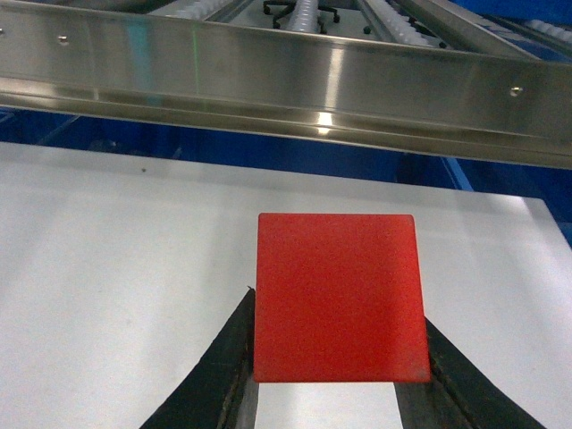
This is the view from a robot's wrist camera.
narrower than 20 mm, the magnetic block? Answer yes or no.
No.
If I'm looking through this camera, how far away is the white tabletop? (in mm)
339 mm.
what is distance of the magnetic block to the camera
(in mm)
78 mm.
